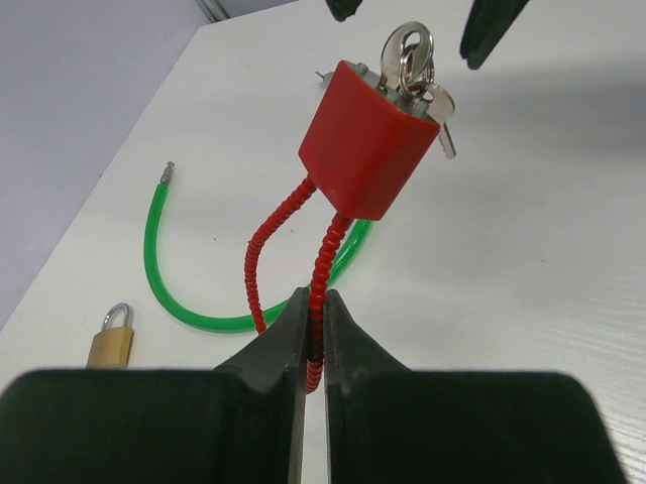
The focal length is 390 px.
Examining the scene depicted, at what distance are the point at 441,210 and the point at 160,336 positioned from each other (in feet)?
0.929

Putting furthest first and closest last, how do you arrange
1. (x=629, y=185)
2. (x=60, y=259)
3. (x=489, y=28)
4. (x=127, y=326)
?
(x=60, y=259), (x=127, y=326), (x=629, y=185), (x=489, y=28)

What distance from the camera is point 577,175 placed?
0.863ft

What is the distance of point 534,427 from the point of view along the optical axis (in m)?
0.032

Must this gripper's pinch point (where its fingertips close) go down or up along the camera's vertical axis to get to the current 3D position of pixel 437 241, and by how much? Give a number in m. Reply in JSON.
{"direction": "up", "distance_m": 0.023}

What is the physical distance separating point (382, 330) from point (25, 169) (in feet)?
1.739

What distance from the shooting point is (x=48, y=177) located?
1.778ft

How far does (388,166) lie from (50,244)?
0.616 meters

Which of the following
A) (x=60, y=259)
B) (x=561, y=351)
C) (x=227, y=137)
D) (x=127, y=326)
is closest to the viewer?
(x=561, y=351)

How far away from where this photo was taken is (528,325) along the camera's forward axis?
0.235 metres

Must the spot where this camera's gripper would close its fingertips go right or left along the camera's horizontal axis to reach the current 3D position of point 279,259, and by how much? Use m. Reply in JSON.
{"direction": "left", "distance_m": 0.038}

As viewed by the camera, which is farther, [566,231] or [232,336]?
[232,336]

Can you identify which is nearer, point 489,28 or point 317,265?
point 489,28

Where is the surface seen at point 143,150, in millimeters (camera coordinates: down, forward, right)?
(-142, 572, -268)

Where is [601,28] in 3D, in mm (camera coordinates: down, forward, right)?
(-174, 309, 219)

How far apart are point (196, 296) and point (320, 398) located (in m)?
0.170

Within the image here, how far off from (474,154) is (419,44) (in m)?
0.239

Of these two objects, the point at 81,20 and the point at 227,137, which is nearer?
the point at 227,137

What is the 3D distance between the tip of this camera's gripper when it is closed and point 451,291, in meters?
0.147

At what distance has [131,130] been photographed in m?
0.623

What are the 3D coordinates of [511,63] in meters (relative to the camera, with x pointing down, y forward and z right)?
(-0.159, 0.334, 0.160)

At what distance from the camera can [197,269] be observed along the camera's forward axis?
397 mm

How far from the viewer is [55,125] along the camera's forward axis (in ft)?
1.770

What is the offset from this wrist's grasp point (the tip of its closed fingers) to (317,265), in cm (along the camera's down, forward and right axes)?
(-1.3, -3.2, 0.1)

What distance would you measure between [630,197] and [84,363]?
50.2 centimetres

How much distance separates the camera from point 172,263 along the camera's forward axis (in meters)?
0.420

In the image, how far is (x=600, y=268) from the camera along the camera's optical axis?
231 mm
